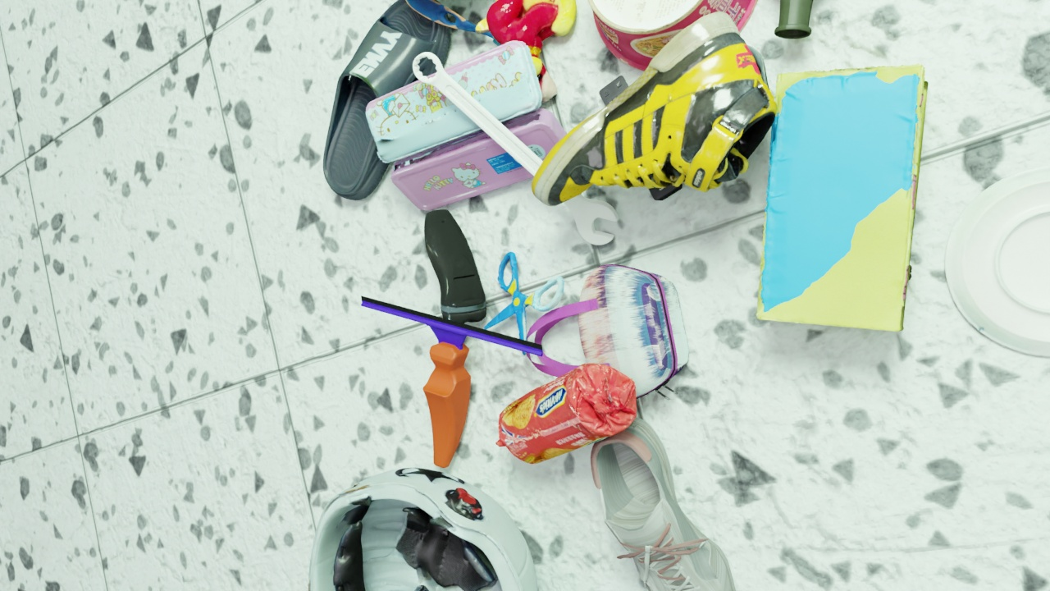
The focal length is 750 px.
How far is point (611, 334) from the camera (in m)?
0.752
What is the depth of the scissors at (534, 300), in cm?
82.8
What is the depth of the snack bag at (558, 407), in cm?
76.6
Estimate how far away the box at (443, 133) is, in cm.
82.1
